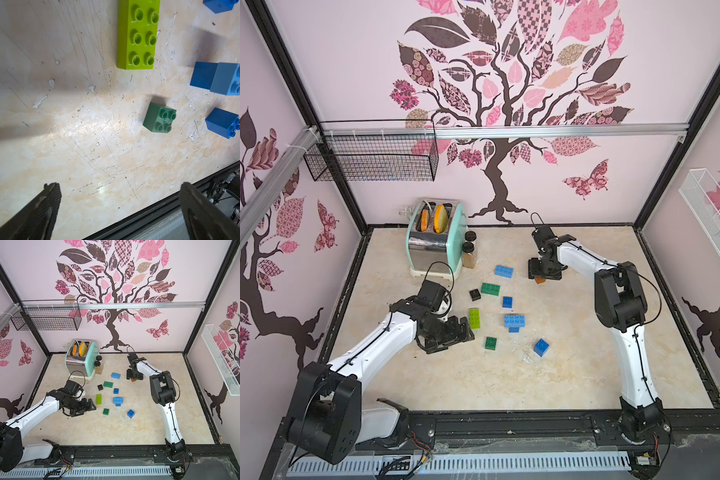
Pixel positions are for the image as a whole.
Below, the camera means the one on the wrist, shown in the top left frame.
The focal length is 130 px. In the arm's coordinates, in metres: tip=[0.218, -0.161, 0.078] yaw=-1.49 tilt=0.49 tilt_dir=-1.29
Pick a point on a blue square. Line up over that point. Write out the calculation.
Blue square: pixel (202, 75)
Where the gripper would land: (90, 141)
Error right in the picture ≈ 0.155 m
Error up in the picture ≈ 0.062 m
Picture right, in the arm's axes = (cos(yaw), sin(yaw)) = (cos(-1.49), sin(-1.49)) = (0.081, -0.997)
Picture up, in the arm's axes = (-sin(yaw), cos(yaw)) = (0.997, 0.081)
Move = error right · picture right + error up · picture up = 0.155 · (0.081, -0.997) + 0.062 · (0.997, 0.081) = (0.074, -0.150) m
Target = tip + move = (0.218, -0.161) + (0.074, -0.150) = (0.292, -0.311) m
Length of the move = √(0.074² + (-0.150)²) = 0.167 m
Lined up to begin with (within 0.02 m)? 0.167 ≥ 0.02, so no
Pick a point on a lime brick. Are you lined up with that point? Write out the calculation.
Lime brick: pixel (138, 35)
Where the gripper would land: (90, 141)
Error right in the picture ≈ 0.042 m
Error up in the picture ≈ 0.099 m
Picture right, in the arm's axes = (cos(yaw), sin(yaw)) = (cos(-1.49), sin(-1.49)) = (0.081, -0.997)
Picture up, in the arm's axes = (-sin(yaw), cos(yaw)) = (0.997, 0.081)
Move = error right · picture right + error up · picture up = 0.042 · (0.081, -0.997) + 0.099 · (0.997, 0.081) = (0.102, -0.034) m
Target = tip + move = (0.218, -0.161) + (0.102, -0.034) = (0.320, -0.195) m
Length of the move = √(0.102² + (-0.034)²) = 0.108 m
Lined up (within 0.02 m)? 0.108 ≥ 0.02, so no
